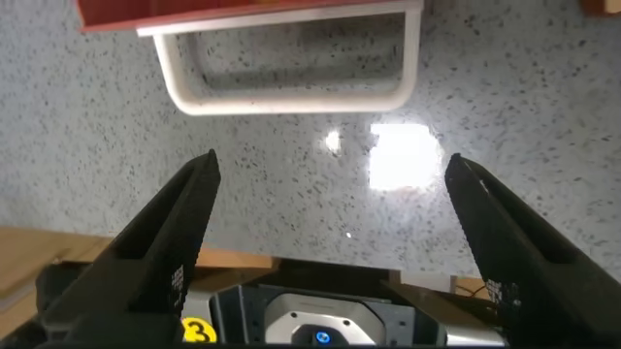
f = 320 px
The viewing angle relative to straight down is 28 deg.
